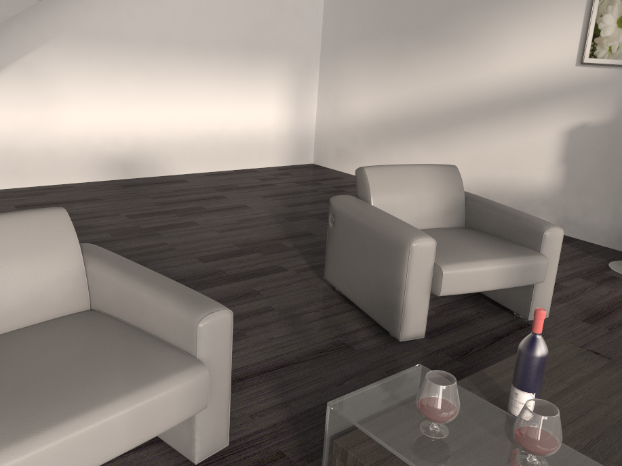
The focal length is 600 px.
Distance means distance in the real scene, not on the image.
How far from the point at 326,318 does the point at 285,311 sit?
0.73 feet

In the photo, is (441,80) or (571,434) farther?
(441,80)

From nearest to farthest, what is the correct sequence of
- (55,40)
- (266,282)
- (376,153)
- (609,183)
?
(266,282) < (609,183) < (55,40) < (376,153)

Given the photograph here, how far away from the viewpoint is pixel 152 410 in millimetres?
1606

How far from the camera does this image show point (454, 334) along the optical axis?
118 inches

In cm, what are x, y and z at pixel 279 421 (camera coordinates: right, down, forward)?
(-11, 69, 220)

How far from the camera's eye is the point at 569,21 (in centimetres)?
461

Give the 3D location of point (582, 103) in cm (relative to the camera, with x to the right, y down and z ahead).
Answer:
(211, -100, 462)

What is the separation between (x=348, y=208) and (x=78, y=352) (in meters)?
1.73

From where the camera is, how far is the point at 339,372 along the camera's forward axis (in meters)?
2.57

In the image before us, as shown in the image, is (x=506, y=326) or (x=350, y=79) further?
(x=350, y=79)

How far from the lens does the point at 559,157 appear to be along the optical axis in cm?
483

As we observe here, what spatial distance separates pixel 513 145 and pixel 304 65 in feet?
8.84

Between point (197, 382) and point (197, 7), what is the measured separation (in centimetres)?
487

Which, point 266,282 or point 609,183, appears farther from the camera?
point 609,183

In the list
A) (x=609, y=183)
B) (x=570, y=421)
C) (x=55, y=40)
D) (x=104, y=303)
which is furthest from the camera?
(x=55, y=40)

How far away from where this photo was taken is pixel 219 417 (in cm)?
192

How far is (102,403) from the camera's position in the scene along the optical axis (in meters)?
1.53

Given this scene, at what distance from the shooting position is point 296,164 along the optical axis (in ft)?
23.2

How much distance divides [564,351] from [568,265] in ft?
6.52

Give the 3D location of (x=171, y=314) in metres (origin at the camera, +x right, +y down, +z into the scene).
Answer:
(-0.43, 0.25, 1.84)

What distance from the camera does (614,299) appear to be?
3.60 meters

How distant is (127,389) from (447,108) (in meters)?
4.66
